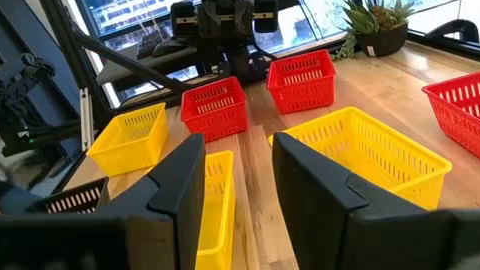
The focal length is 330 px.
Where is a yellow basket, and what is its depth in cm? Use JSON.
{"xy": [390, 160], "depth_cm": 32.9}
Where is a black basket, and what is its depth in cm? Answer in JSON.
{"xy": [79, 200], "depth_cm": 42.5}
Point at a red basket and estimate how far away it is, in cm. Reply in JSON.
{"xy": [477, 100], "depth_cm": 37.7}
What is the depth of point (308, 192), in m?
0.076
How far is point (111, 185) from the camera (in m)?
0.511
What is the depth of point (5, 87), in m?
0.782
